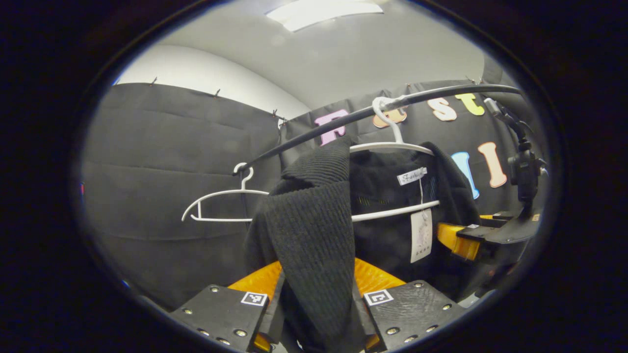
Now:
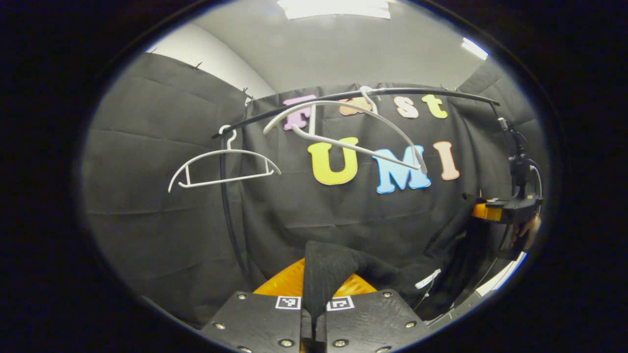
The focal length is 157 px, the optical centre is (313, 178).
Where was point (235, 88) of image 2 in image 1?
[264, 112]
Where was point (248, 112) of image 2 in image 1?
[282, 135]
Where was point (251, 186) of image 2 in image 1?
hidden
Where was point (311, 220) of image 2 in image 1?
hidden
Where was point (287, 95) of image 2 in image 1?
[317, 113]
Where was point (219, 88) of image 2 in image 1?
[248, 114]
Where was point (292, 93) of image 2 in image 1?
[322, 110]
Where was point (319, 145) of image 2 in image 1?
hidden
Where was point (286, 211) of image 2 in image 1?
hidden
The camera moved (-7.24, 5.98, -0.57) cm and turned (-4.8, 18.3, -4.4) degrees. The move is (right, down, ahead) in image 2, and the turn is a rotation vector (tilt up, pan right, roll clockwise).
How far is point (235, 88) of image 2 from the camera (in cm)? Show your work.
Match in image 1: (264, 112)
Lens distortion: too large to triangulate
Estimated depth: about 106.5 cm
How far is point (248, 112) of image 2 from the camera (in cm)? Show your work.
Match in image 1: (282, 135)
Lens distortion: too large to triangulate
Estimated depth: about 117.1 cm
